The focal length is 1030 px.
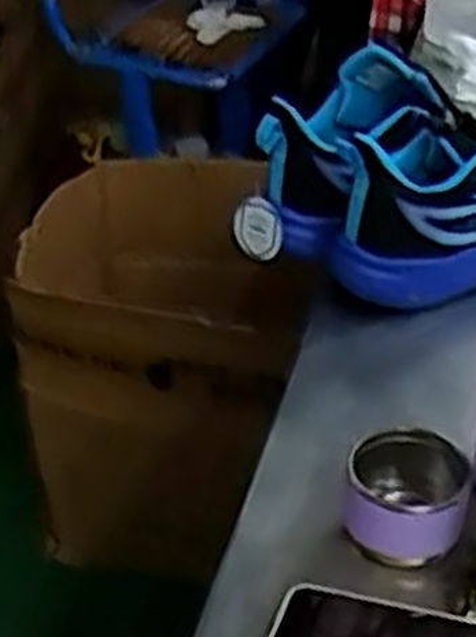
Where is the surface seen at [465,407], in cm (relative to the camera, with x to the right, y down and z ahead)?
(16.0, 6.2, 72.1)

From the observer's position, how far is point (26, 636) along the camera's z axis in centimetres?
143.5

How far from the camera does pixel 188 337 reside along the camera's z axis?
117.3 cm

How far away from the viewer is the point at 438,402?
2.359 ft

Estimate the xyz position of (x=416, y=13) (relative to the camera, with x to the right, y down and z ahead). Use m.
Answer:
(0.231, -0.390, 1.373)

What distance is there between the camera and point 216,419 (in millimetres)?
1207

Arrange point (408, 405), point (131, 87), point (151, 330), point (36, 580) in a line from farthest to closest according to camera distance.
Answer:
point (131, 87)
point (36, 580)
point (151, 330)
point (408, 405)

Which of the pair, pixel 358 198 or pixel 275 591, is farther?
pixel 358 198

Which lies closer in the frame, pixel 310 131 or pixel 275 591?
pixel 275 591

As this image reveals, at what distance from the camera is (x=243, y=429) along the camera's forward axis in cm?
120.4

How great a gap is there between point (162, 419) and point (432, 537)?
72.2 cm

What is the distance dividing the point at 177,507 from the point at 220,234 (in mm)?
406

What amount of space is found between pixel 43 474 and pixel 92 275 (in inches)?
14.68

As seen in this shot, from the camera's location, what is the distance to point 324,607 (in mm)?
534

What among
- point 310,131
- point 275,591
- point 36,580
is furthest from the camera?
point 36,580

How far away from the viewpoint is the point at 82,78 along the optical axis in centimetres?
189.9

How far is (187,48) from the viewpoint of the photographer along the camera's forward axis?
1.693m

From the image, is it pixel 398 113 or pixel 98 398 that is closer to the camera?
pixel 398 113

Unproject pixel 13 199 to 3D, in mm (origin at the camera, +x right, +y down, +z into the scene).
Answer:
(-343, -178, 1624)

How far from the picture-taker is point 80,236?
5.426ft

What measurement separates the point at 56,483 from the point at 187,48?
72.4 cm

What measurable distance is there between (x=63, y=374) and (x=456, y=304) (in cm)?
63.6

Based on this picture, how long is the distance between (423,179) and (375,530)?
328 millimetres
